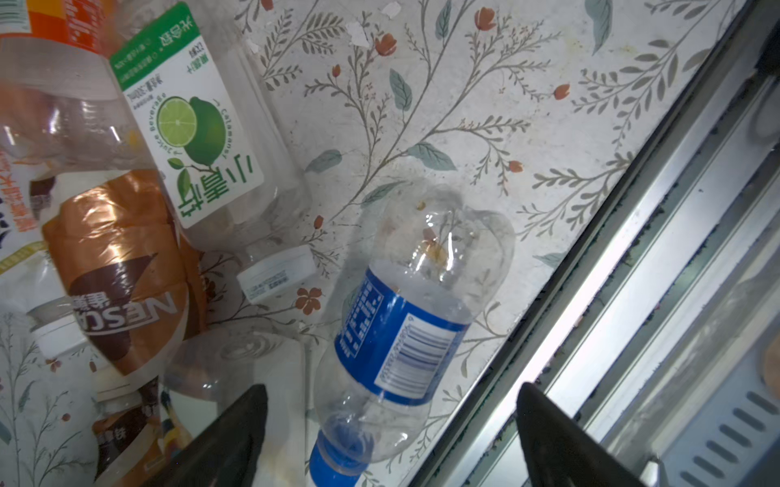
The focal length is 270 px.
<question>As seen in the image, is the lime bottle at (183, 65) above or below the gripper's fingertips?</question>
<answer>above</answer>
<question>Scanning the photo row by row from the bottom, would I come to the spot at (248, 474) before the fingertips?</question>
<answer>yes</answer>
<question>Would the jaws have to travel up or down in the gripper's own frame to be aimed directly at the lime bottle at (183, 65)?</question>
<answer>up</answer>
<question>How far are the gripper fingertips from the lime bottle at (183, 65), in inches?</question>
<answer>6.9 in</answer>
